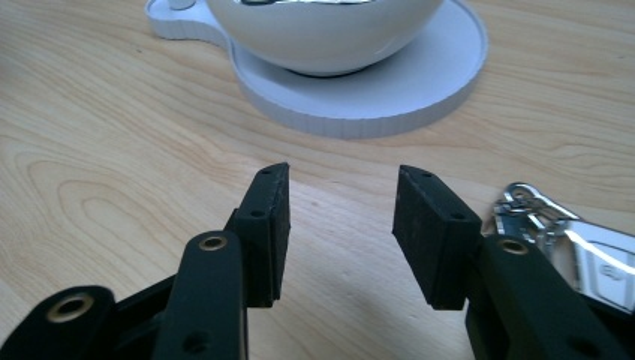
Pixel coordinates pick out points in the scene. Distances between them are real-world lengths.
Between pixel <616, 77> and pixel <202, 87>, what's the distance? around 10.2 inches
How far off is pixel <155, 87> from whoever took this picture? around 8.7 inches
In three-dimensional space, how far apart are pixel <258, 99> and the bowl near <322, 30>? around 2.5 inches
